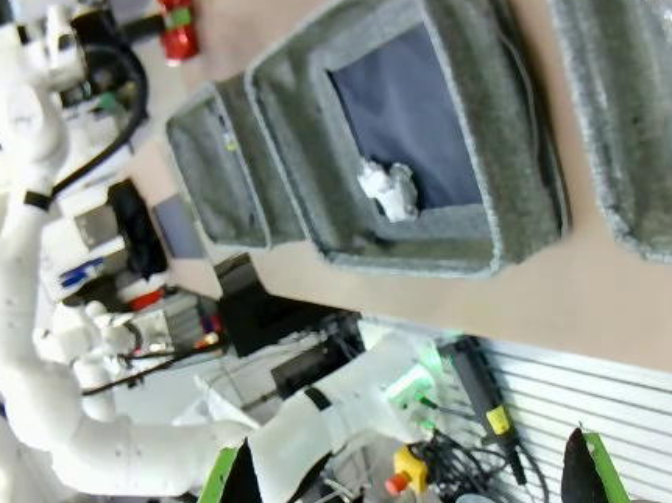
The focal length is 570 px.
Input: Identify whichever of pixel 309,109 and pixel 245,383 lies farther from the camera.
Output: pixel 245,383
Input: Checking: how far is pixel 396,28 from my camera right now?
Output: around 17.9 in
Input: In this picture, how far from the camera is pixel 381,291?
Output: around 26.1 in
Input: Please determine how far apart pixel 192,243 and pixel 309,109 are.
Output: around 59.2 in
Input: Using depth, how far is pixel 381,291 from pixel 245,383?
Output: around 97.2 in
